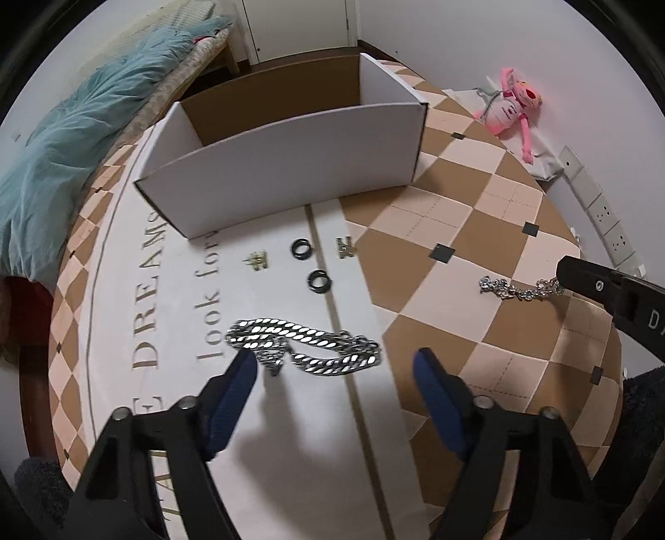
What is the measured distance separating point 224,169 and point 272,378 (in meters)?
0.121

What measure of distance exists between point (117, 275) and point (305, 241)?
7.06 inches

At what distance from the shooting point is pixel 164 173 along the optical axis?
113mm

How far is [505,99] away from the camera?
1.564 feet

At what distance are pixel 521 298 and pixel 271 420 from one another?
0.168 metres

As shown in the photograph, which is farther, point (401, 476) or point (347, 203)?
point (347, 203)

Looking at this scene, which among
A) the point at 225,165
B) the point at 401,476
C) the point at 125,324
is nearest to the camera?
the point at 401,476

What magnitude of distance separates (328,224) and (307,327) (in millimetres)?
71

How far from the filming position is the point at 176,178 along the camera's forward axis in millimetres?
120

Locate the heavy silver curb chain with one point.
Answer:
(320,363)

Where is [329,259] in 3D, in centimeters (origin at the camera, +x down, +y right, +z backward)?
(-1.4, -0.3, -15.6)

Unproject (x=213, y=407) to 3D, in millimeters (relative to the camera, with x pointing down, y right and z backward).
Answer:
(40, -39, -68)

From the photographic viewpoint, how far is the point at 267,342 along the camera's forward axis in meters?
0.138

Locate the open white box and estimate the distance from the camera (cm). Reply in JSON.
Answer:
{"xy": [286, 182], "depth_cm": 15.1}

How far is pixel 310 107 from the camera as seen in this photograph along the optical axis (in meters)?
0.205

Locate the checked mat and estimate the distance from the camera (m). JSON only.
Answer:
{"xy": [469, 207], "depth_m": 0.165}

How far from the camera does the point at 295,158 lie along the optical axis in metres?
0.135

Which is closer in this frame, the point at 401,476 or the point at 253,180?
the point at 401,476

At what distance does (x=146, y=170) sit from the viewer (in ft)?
0.388

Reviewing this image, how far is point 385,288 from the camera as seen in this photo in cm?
14.6
